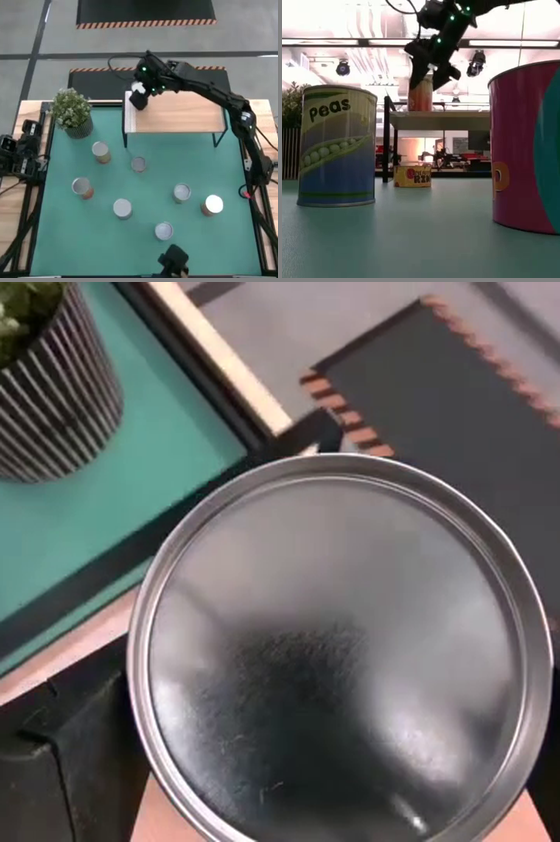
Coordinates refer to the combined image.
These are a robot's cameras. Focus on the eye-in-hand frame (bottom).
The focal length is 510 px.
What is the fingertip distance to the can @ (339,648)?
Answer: 1.0 inches
